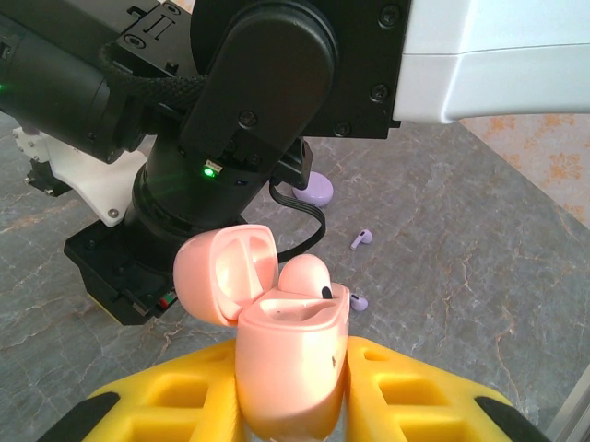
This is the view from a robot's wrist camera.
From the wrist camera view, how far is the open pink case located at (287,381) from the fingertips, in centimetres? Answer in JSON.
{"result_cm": 3.0}
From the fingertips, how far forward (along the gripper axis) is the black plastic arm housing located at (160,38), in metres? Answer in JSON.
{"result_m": 0.082}
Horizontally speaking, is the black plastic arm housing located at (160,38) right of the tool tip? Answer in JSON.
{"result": false}
